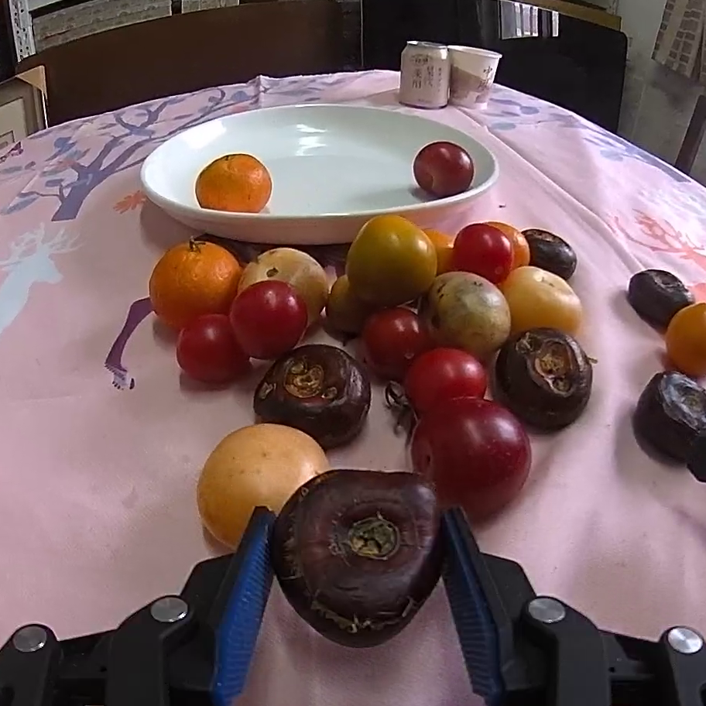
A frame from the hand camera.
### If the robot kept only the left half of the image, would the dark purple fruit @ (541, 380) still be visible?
no

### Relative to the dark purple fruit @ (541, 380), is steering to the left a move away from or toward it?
away from

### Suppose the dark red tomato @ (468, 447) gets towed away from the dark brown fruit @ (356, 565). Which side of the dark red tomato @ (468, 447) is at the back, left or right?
left

